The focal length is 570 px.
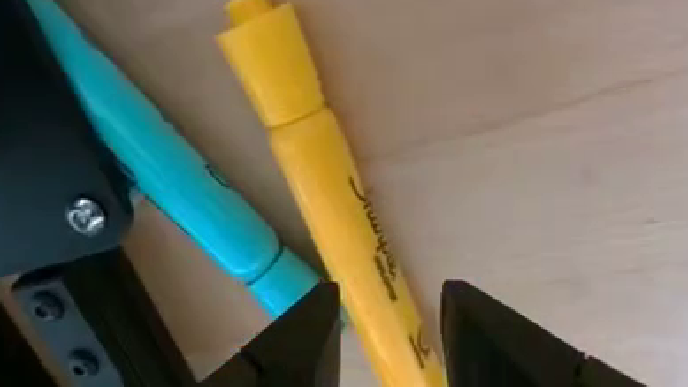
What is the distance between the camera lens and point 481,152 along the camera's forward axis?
0.15 meters

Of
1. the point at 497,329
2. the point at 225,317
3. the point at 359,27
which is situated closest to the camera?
the point at 497,329

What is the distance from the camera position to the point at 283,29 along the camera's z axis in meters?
0.13

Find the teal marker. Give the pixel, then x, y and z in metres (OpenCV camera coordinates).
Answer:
(165, 165), at (-0.046, -0.007, 0.147)

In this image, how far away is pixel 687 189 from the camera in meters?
0.14

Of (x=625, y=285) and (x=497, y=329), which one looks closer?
(x=497, y=329)

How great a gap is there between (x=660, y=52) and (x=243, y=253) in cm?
11.1

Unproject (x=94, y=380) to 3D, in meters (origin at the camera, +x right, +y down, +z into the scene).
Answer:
(-0.073, 0.055, 0.163)

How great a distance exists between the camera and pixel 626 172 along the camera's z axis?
145 mm

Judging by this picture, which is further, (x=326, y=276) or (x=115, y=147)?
(x=326, y=276)

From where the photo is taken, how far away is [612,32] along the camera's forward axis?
132 millimetres

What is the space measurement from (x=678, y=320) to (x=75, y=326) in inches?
6.60

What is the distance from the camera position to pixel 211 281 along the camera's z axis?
0.18 metres

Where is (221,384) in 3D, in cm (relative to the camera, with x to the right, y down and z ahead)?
(-1.4, 2.2, 6.4)

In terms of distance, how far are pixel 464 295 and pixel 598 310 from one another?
0.09m

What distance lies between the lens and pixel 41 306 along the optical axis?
153 mm

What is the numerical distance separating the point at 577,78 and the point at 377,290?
71mm

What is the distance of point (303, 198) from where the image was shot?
142 millimetres

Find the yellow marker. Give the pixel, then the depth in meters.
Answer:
(333, 209), 0.141 meters
